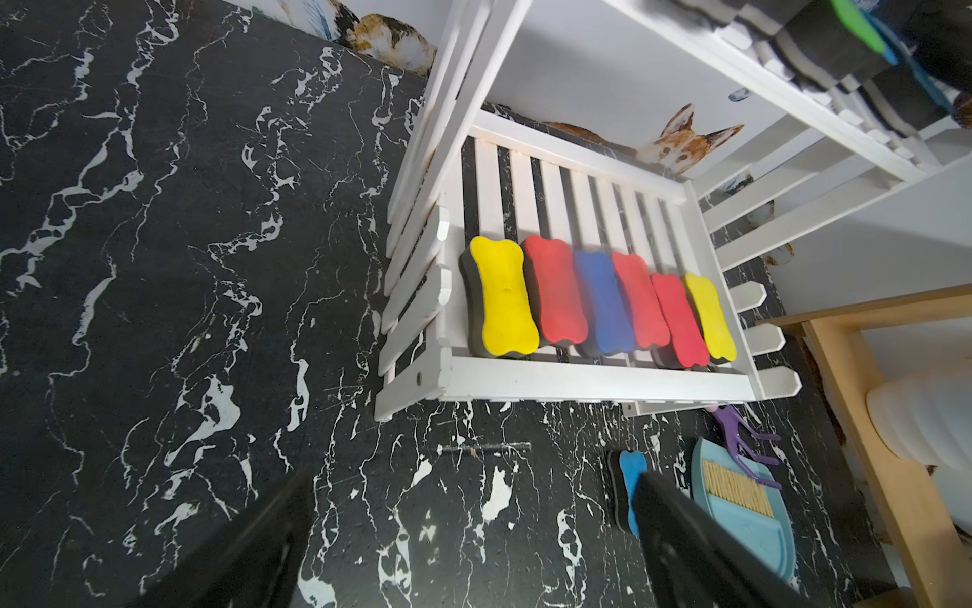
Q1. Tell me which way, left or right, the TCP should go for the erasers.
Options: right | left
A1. right

